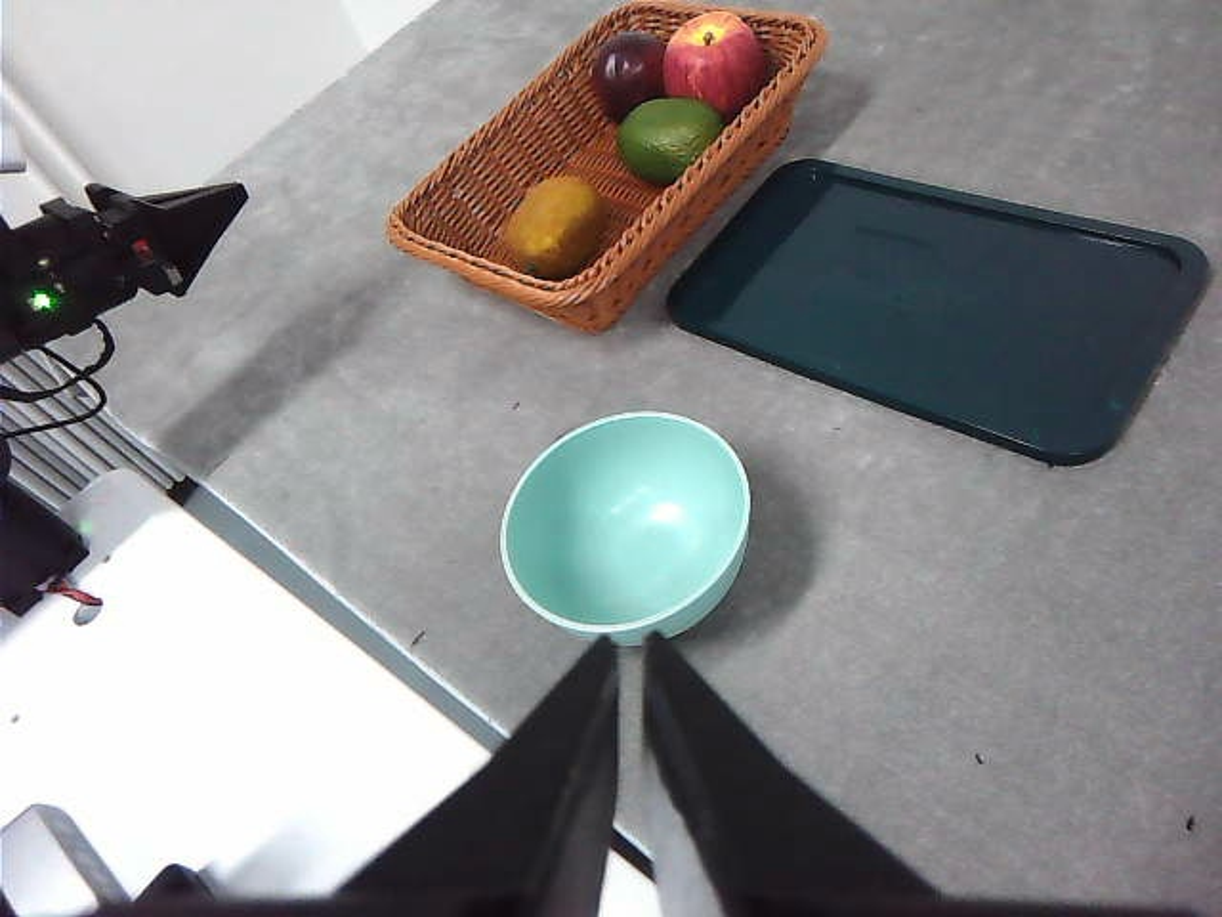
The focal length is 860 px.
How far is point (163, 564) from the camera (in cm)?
52.8
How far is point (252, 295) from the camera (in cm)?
68.0
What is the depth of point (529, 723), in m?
0.095
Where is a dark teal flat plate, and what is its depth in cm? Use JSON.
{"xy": [936, 308], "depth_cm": 48.5}
